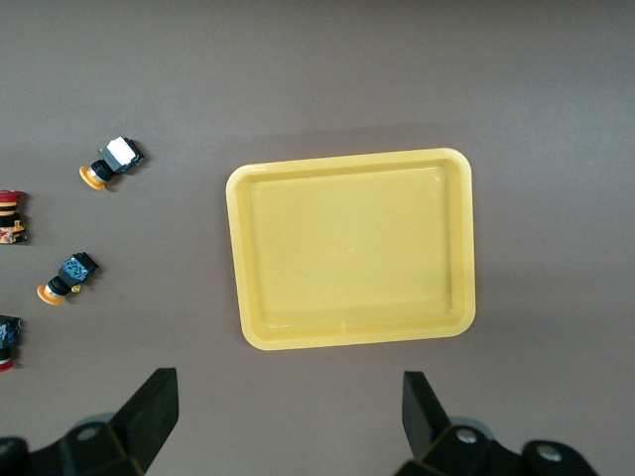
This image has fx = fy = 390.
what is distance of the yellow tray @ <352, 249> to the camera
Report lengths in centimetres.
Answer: It's 55.7 cm away.
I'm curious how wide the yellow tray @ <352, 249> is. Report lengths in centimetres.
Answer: 33.5 cm wide.
